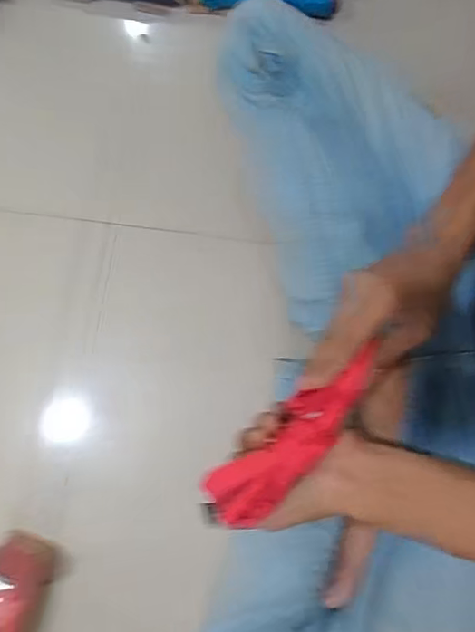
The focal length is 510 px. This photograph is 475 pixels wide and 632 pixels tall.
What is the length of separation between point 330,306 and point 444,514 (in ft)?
0.683

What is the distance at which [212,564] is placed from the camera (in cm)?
48.9

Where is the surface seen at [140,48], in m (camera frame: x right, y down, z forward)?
(-0.135, -0.377, 0.677)

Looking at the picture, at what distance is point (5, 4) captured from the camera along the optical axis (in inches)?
25.75

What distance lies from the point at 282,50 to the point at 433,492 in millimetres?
398

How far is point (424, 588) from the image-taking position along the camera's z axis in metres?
0.465

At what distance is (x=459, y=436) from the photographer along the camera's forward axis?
0.468 metres

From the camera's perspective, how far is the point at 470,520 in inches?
14.67

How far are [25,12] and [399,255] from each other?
23.95 inches

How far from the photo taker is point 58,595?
0.545 meters

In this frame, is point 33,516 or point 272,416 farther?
point 33,516

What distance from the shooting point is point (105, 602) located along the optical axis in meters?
0.553

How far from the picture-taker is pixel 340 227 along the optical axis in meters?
0.494

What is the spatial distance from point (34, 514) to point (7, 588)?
120 mm

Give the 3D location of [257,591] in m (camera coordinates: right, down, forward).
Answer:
(0.017, 0.229, 0.466)

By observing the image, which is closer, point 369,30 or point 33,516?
point 33,516

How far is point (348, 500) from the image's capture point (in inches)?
15.09

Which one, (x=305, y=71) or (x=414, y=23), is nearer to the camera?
(x=305, y=71)

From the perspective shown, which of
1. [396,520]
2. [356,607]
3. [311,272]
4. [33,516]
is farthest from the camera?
[33,516]

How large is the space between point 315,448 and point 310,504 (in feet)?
0.129

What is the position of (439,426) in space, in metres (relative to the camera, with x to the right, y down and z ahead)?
(0.178, 0.095, 0.474)

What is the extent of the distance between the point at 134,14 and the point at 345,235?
448 millimetres

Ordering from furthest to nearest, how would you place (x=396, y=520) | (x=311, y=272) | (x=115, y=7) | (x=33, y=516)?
(x=115, y=7) > (x=33, y=516) > (x=311, y=272) > (x=396, y=520)
